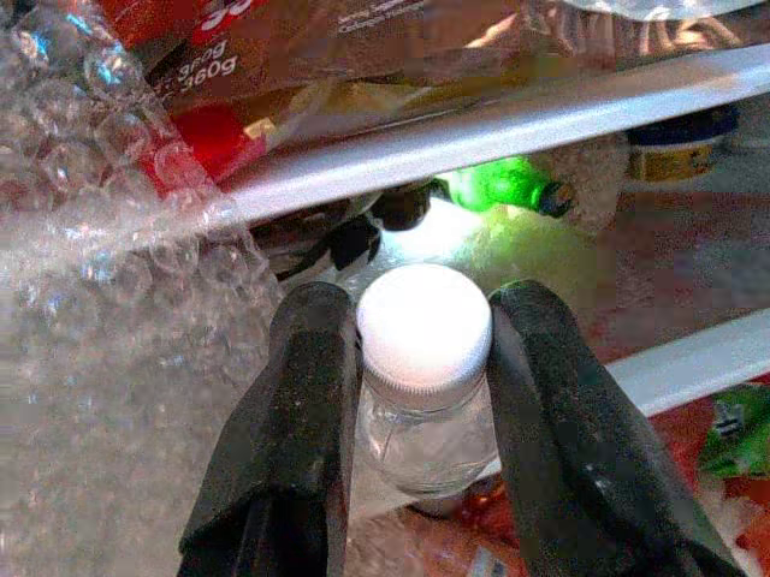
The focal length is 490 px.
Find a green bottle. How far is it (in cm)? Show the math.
Position in the image: (509, 180)
Endpoints: (445, 181), (572, 189)
Apparent size = √((572 - 445)² + (189 - 181)²) = 127 px
Actual size ≈ 12.7 cm
Distance = focal length × actual size / apparent size = 490 × 12.7 / 127 = 49.0 cm
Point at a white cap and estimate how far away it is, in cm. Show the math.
Position in the image: (424, 313)
Endpoints: (424, 265), (424, 409)
Apparent size = 409 - 265 = 144 px
Actual size ≈ 2.9 cm
Distance = focal length × actual size / apparent size = 490 × 2.9 / 144 = 9.9 cm
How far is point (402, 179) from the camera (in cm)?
15.5
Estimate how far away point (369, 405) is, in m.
0.10
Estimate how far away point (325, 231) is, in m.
0.41
